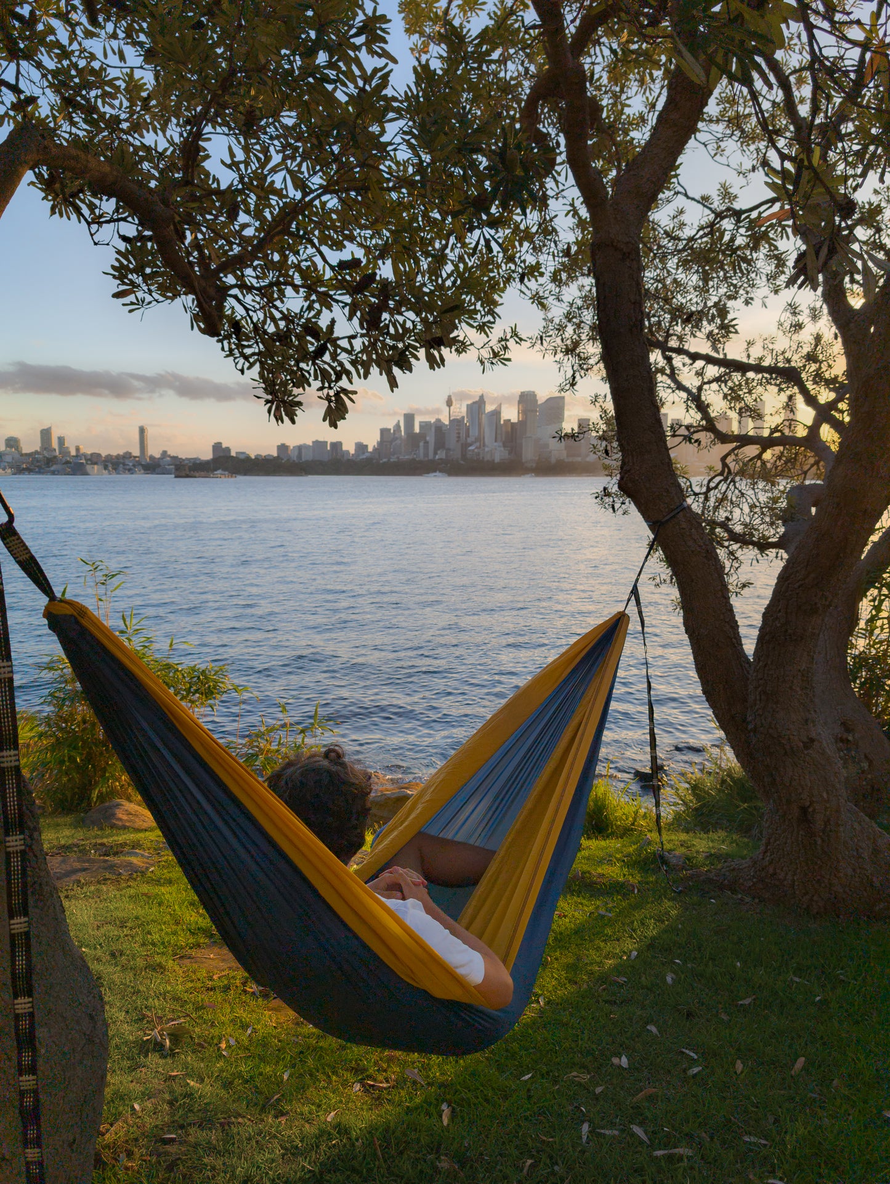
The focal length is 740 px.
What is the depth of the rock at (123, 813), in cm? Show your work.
Edge pixels: (83, 819), (154, 821)
Actual span ≈ 39.1 cm
Span in the image = sqrt((154 - 83)^2 + (821 - 819)^2) = 71 px
Depth = focal length * actual span / span in the image = 740 * 39.1 / 71 = 407.5 cm
